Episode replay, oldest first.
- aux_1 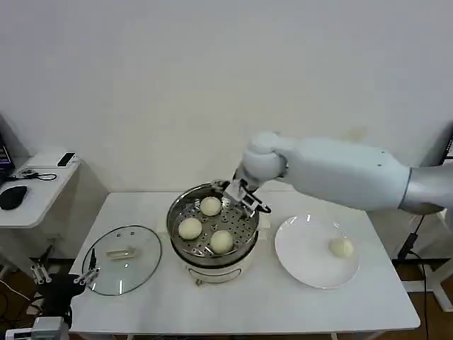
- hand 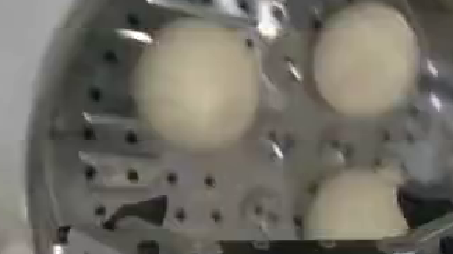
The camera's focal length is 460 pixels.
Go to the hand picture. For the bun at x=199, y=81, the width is 6.9 cm.
